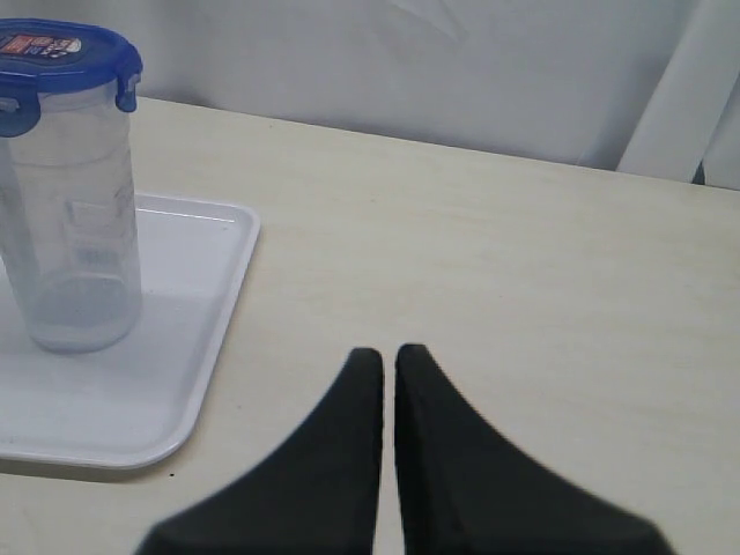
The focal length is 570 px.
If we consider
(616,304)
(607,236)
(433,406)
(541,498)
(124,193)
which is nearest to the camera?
(541,498)

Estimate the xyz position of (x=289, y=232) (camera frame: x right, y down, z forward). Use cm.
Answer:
(-7.0, -2.0, 50.5)

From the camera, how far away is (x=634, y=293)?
0.51 meters

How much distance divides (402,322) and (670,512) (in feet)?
0.66

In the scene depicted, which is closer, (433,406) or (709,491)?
(433,406)

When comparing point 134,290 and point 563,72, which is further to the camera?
point 563,72

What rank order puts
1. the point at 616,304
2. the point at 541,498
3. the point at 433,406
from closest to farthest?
the point at 541,498 < the point at 433,406 < the point at 616,304

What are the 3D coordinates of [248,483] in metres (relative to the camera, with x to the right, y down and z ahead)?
(-0.014, 0.026, 0.066)

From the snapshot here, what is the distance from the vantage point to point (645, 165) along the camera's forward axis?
0.69 meters

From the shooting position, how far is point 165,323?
1.288 feet

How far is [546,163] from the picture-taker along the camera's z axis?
72.4 centimetres

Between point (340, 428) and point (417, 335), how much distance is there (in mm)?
339

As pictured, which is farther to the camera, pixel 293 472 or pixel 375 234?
pixel 375 234

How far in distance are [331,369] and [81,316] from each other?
15.7 cm

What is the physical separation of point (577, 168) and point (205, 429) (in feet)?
1.89

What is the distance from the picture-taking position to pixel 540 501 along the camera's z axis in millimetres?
61

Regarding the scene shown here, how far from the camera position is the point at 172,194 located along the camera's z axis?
52.6cm

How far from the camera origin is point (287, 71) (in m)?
0.69

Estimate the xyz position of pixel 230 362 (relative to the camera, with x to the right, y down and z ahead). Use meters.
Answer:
(-0.090, 0.070, 0.370)

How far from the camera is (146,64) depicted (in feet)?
2.28

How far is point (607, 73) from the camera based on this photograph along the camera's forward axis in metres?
0.66

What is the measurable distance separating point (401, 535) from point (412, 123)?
520 mm

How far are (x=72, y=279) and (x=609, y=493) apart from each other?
1.091ft
